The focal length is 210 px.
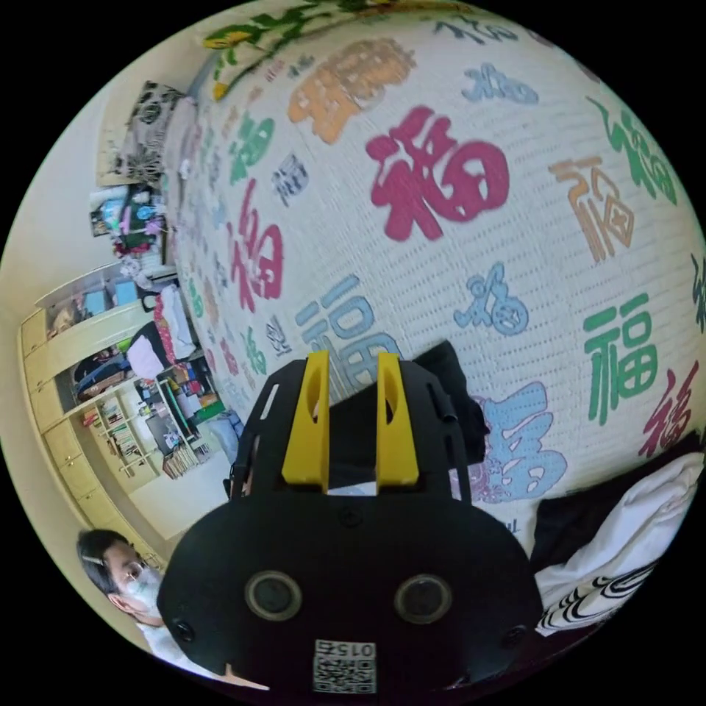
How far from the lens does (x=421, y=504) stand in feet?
0.153

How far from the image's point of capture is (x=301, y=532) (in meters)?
0.041

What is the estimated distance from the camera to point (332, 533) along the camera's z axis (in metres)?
0.041

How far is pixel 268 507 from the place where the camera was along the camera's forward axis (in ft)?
0.150

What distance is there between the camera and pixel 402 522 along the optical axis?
1.69 inches

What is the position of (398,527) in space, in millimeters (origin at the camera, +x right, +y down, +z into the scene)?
(11, 43, 42)

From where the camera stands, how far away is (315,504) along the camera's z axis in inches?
1.86

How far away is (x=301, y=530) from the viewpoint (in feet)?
0.135

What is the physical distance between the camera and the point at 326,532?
0.135 feet

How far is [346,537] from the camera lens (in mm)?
40
